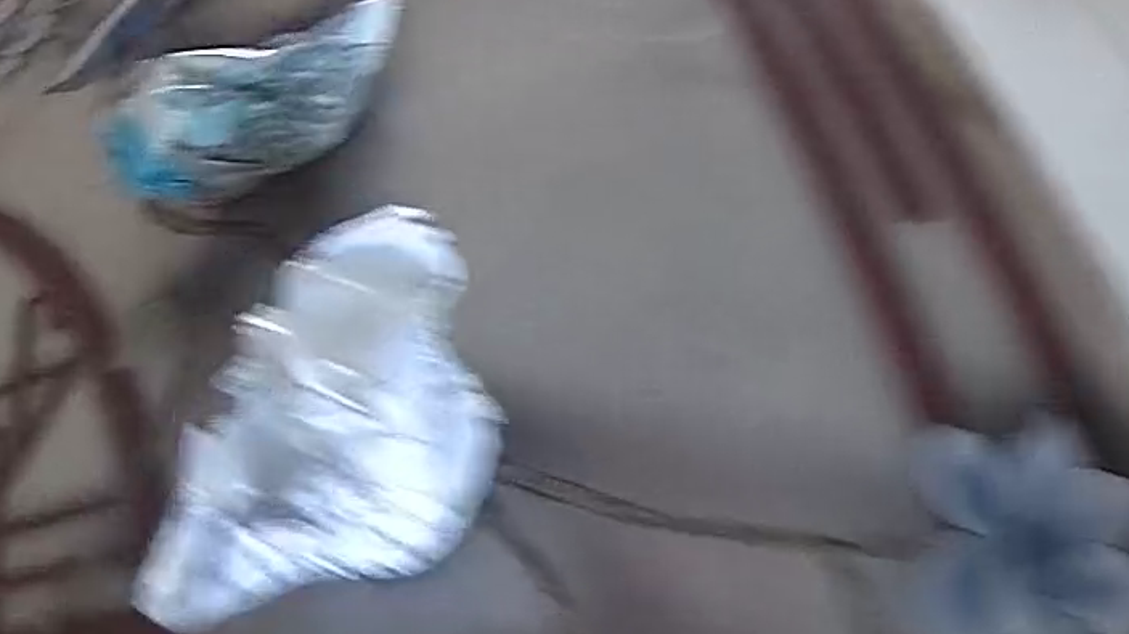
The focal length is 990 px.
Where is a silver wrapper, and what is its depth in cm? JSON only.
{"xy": [352, 448], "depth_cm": 18.9}
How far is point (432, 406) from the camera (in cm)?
19.4
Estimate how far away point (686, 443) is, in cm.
22.0
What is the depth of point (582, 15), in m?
0.291
